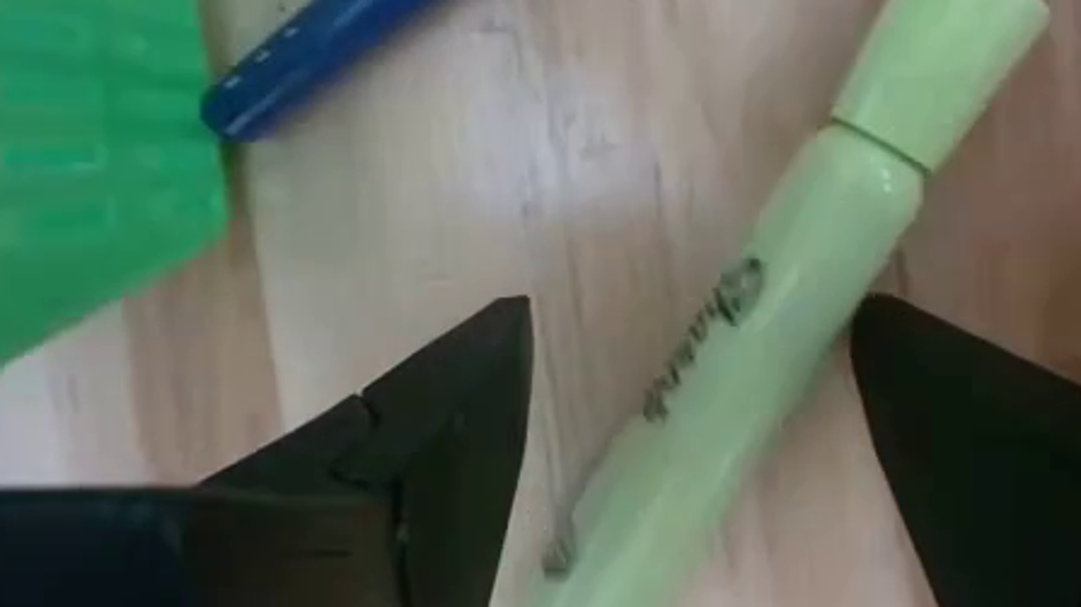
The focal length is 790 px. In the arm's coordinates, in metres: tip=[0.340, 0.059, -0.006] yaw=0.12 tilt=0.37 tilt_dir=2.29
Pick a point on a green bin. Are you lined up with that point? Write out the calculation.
Green bin: at (32, 117)
Spot straight below the gripper: (701, 335)
Error right in the image ≈ -0.065 m
Error up in the image ≈ 0.029 m
Image right, in the arm's axes = (cos(yaw), sin(yaw)) = (cos(0.12), sin(0.12)) = (0.993, 0.120)
Image up, in the arm's axes = (-sin(yaw), cos(yaw)) = (-0.120, 0.993)
Move = error right × image right + error up × image up = -0.065 × (0.993, 0.120) + 0.029 × (-0.120, 0.993) = (-0.068, 0.021) m
Goal = tip + move = (0.340, 0.059) + (-0.068, 0.021) = (0.272, 0.080) m
Length of the move = √((-0.068)² + 0.021²) = 0.071 m
Lined up (within 0.02 m)? 0.071 ≥ 0.02, so no
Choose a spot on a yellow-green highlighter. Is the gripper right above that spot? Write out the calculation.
Yellow-green highlighter: at (784, 301)
Spot straight below the gripper: (701, 335)
Error right in the image ≈ 0.012 m
Error up in the image ≈ 0.008 m
Image right, in the arm's axes = (cos(yaw), sin(yaw)) = (cos(0.12), sin(0.12)) = (0.993, 0.120)
Image up, in the arm's axes = (-sin(yaw), cos(yaw)) = (-0.120, 0.993)
Move = error right × image right + error up × image up = 0.012 × (0.993, 0.120) + 0.008 × (-0.120, 0.993) = (0.011, 0.009) m
Goal = tip + move = (0.340, 0.059) + (0.011, 0.009) = (0.351, 0.068) m
Length of the move = √(0.011² + 0.009²) = 0.014 m
Lined up (within 0.02 m)? 0.014 < 0.02, so yes
